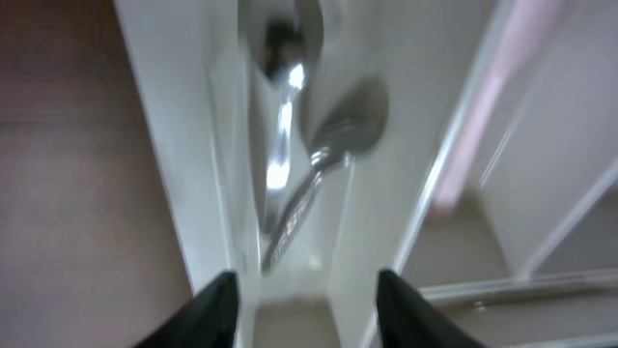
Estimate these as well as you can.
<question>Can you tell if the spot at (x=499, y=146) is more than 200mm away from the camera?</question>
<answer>no</answer>
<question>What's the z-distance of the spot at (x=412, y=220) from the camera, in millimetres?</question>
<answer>128mm</answer>
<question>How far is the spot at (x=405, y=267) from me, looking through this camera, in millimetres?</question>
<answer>175mm</answer>
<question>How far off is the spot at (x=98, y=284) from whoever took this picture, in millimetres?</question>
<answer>195mm</answer>
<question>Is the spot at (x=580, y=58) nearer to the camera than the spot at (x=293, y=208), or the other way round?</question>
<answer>the spot at (x=580, y=58)</answer>
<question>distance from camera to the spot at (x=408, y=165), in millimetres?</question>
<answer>122mm</answer>
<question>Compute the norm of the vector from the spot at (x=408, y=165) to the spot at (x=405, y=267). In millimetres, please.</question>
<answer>78mm</answer>
